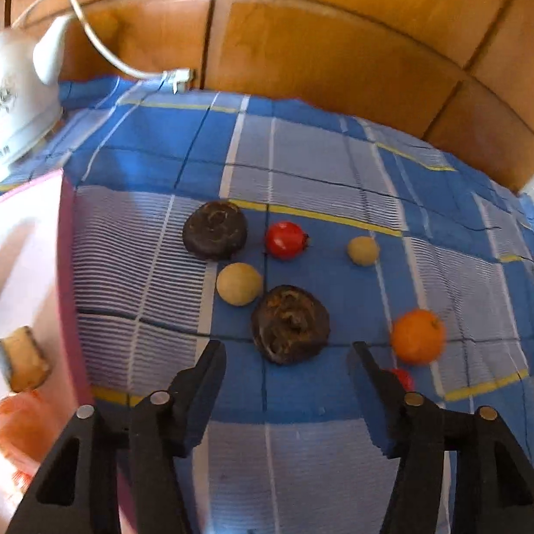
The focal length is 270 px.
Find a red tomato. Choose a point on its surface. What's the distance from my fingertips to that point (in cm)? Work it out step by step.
Where the fingertips would meet: pixel (285, 345), depth ~ 13.1 cm
Red tomato: pixel (286, 240), depth ~ 18.1 cm
Forward = object depth - fingertip depth = 18.1 - 13.1 = 5.0 cm
Right of the fingertips ~ 0.1 cm
Down from the fingertips ~ -5.9 cm
Total distance = sqrt(forward**2 + right**2 + down**2) = sqrt(5.0**2 + 0.1**2 + (-5.9)**2) = 7.7 cm
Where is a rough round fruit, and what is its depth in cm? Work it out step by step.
Location: (288, 321)
Edge pixels: (261, 299), (316, 354)
Apparent span = sqrt((316 - 261)**2 + (354 - 299)**2) = 78 px
Real span ~ 4.5 cm
Distance from the camera = focal length * real span / apparent span = 270 * 4.5 / 78 = 15.6 cm
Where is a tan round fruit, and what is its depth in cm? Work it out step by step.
Location: (238, 283)
Edge pixels: (223, 268), (254, 299)
Apparent span = sqrt((254 - 223)**2 + (299 - 268)**2) = 44 px
Real span ~ 2.6 cm
Distance from the camera = focal length * real span / apparent span = 270 * 2.6 / 44 = 16.0 cm
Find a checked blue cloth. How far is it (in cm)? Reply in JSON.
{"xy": [286, 459], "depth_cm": 12.6}
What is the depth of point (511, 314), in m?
0.24
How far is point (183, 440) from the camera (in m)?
0.06
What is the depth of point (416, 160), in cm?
33.2
